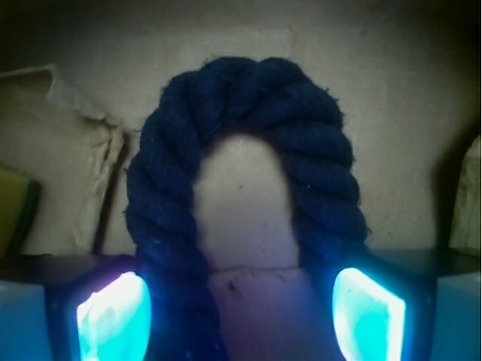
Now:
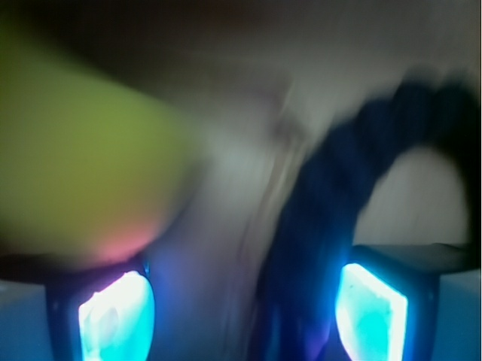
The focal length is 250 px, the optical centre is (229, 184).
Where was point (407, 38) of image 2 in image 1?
[218, 11]
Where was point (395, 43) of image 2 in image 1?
[206, 19]
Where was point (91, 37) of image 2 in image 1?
out of view
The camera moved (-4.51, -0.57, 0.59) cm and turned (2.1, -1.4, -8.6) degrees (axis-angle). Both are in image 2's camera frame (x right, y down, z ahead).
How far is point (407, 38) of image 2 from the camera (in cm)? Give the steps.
Same point in image 1: (218, 11)
Lens distortion: too large to triangulate
Estimated depth ~ 6.5 cm
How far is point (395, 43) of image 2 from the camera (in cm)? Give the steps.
Same point in image 1: (206, 19)
Lens distortion: too large to triangulate
Estimated depth ~ 6.6 cm
